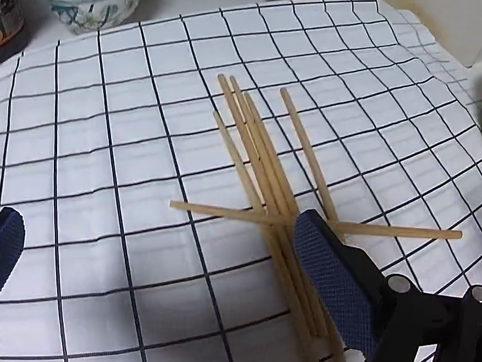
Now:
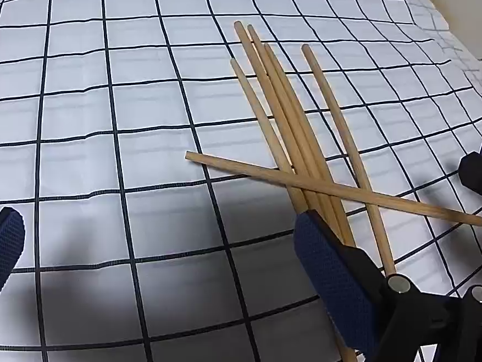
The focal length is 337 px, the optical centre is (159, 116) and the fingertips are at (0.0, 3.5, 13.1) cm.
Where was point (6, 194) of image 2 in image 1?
[33, 241]
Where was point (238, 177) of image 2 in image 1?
[217, 217]
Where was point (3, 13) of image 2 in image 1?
[16, 83]
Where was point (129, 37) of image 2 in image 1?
[125, 100]
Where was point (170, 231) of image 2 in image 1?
[161, 264]
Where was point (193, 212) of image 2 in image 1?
[179, 248]
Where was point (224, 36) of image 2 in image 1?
[208, 89]
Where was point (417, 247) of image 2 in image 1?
[385, 266]
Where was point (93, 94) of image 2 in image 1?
[96, 154]
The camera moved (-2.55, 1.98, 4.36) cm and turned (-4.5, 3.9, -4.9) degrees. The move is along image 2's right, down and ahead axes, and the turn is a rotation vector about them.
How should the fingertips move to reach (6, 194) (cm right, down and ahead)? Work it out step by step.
In image 1: (33, 241)
Lens distortion: too large to triangulate
Estimated depth ≈ 16.8 cm
Right of the camera ≈ -8.4 cm
Down from the camera ≈ 4.3 cm
From the fingertips = (right, down, depth) − fingertips = (-8.4, 4.3, 16.8) − (0.0, 3.5, 13.1) = (-8.4, 0.8, 3.7) cm
Between the fingers? no
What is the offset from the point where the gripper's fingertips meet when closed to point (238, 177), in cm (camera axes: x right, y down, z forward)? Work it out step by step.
In image 1: (217, 217)
Lens distortion: small
With the camera's turn undone = (217, 217) rotated by (4.5, -3.9, 4.9) degrees = (185, 192)
Shift in x = 185 − 238 = -53 px
Pixels from centre = 185 − 159 = 26 px
Depth = (focal length × move right − pixels from centre × move ahead) ÷ shift = (337 × (-2.55) − 26 × 4.36) ÷ (-53) = (-859.35 − 113.36) ÷ (-53) = -972.71 ÷ (-53) = 18.4 cm
Right of the camera = (x − centre x) × depth ÷ focal length = (238 − 159) × 18.4 ÷ 337 = 4.3 cm
Down from the camera = (y − centre y) × depth ÷ focal length = (177 − 116) × 18.4 ÷ 337 = 3.3 cm
From the fingertips = (right, down, depth) − fingertips = (4.3, 3.3, 18.4) − (0.0, 3.5, 13.1) = (4.3, -0.2, 5.3) cm
Between the fingers? no
